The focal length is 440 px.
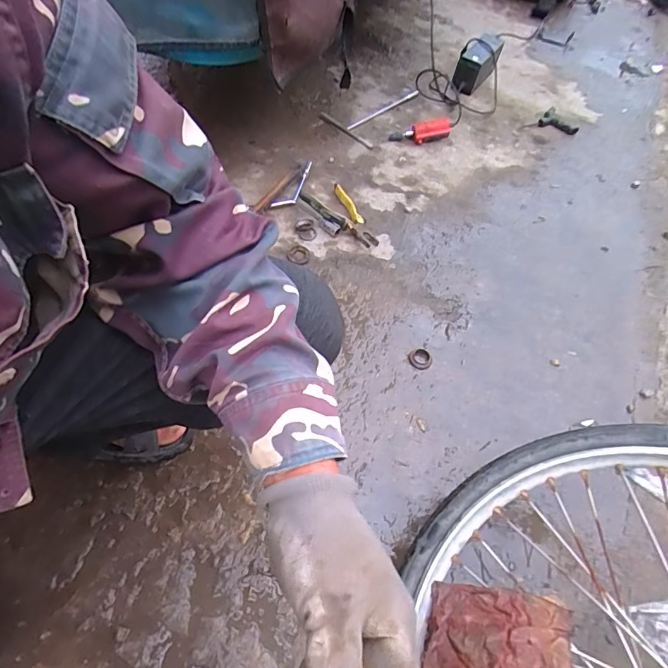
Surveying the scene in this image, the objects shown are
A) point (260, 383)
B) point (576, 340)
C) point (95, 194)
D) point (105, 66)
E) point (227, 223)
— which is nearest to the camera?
point (105, 66)

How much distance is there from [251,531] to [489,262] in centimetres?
67.1

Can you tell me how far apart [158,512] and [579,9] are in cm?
172.7

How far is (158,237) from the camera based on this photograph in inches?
11.47

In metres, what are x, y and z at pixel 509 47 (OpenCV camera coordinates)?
(0.486, -0.796, 1.262)

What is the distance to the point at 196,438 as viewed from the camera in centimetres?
67.1

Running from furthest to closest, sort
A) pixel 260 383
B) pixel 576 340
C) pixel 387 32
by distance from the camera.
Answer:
pixel 387 32, pixel 576 340, pixel 260 383

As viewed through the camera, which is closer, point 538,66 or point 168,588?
point 168,588

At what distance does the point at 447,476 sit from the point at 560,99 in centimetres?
108.3

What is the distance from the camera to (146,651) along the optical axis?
0.53 m

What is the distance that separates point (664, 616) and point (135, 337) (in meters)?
0.73

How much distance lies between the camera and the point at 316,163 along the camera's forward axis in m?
1.03

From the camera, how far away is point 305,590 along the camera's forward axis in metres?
0.22

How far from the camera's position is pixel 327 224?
920mm

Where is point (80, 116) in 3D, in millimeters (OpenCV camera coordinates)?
(-123, -105, 218)

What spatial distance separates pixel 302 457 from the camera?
0.900 feet

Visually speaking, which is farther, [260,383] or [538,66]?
[538,66]

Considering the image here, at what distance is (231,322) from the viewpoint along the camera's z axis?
303mm

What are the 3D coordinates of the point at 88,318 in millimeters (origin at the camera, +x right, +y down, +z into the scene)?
(-198, -13, 358)

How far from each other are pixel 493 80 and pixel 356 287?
76.5cm

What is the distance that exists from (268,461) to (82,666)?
0.47 meters

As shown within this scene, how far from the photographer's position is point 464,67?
109.3cm

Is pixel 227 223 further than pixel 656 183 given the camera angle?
No
